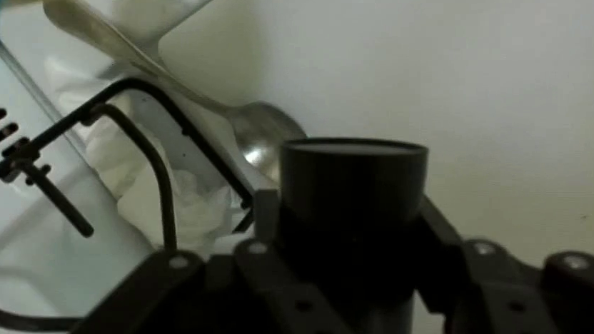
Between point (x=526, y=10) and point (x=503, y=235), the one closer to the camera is point (x=526, y=10).
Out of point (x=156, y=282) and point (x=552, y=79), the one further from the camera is point (x=552, y=79).
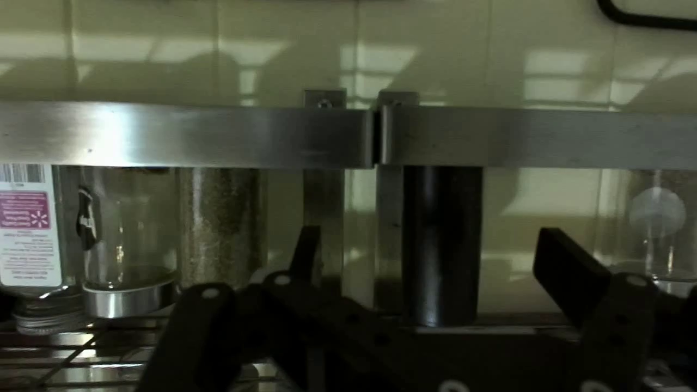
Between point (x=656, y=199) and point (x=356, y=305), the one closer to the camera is point (x=356, y=305).
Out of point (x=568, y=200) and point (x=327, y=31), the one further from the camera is point (x=568, y=200).
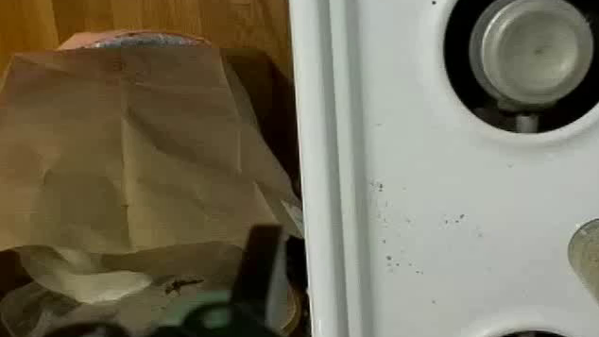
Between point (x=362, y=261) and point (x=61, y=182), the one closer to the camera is point (x=362, y=261).
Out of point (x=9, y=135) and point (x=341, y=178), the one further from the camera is point (x=9, y=135).
